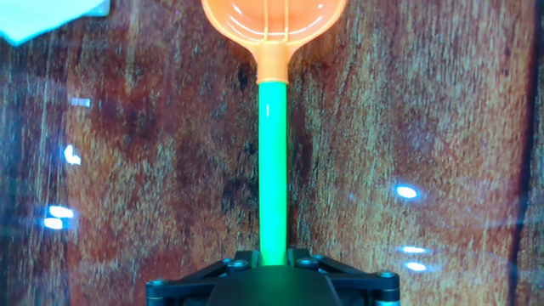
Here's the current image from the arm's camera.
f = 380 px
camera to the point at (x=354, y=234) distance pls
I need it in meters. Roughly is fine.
0.29 meters.
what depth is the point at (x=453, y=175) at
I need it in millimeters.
281 millimeters.
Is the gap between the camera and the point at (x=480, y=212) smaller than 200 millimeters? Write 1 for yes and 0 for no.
0
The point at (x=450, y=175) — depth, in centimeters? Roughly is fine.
28 centimeters.
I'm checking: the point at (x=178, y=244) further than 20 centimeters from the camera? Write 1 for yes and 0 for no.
1
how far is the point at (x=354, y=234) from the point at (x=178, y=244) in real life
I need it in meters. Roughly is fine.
0.13 meters.
